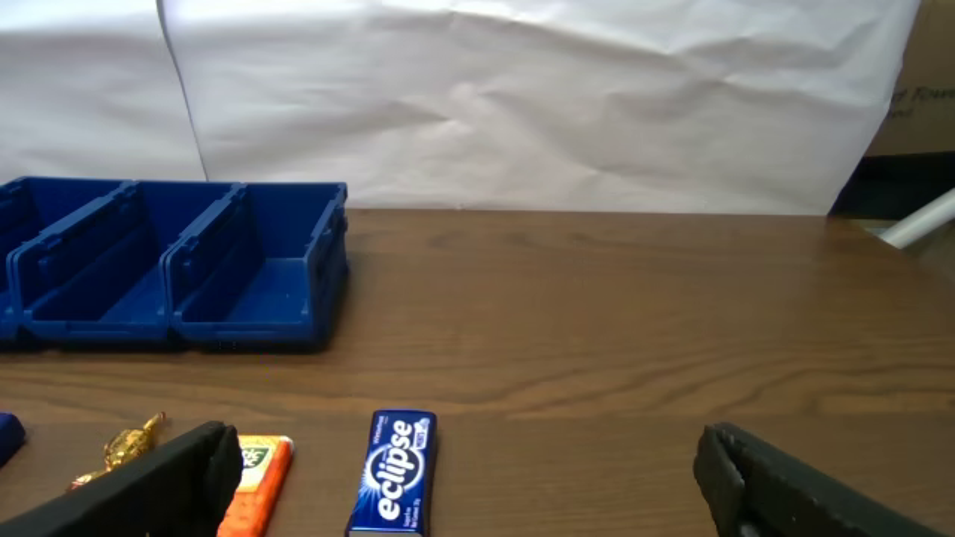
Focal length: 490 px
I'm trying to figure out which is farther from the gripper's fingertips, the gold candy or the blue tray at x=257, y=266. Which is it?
the blue tray
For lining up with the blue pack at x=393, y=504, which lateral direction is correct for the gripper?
left
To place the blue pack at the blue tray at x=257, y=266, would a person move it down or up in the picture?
up
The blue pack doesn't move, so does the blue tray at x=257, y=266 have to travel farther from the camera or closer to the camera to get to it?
closer
